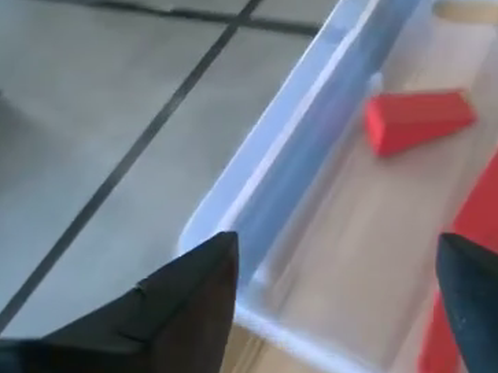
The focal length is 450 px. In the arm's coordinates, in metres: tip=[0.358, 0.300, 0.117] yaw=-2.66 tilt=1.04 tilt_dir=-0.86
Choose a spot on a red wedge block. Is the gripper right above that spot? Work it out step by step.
Red wedge block: pixel (419, 121)
Going straight down, the gripper lands at: (424, 370)
Gap right in the image ~ 0.020 m
Gap up in the image ~ 0.133 m
Image right, in the arm's axes = (cos(yaw), sin(yaw)) = (cos(-2.66), sin(-2.66)) = (-0.886, -0.463)
Image up, in the arm's axes = (-sin(yaw), cos(yaw)) = (0.463, -0.886)
Move = gap right * image right + gap up * image up = 0.020 * (-0.886, -0.463) + 0.133 * (0.463, -0.886) = (0.044, -0.127) m
New position = tip + move = (0.358, 0.300) + (0.044, -0.127) = (0.402, 0.173) m
Length of the move = sqrt(0.044**2 + (-0.127)**2) = 0.134 m
Lined up (within 0.02 m)? 0.134 >= 0.02, so no
